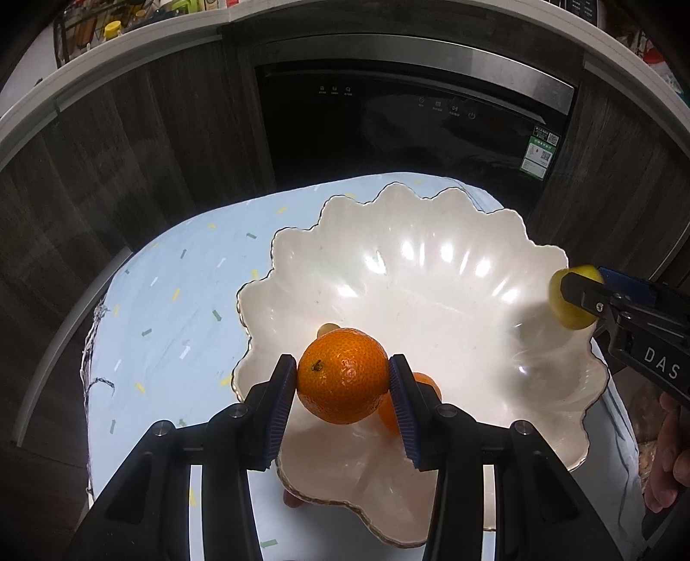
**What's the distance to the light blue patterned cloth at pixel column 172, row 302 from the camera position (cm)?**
24.7 cm.

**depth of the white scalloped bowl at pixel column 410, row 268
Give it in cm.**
The white scalloped bowl at pixel column 410, row 268 sits about 25.0 cm away.

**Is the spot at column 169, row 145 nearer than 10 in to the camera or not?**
Nope.

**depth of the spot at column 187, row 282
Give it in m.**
Estimated at 0.262 m.

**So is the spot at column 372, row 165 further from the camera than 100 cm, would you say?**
Nope.

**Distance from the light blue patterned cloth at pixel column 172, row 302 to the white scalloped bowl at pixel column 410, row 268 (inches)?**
~10.1 in

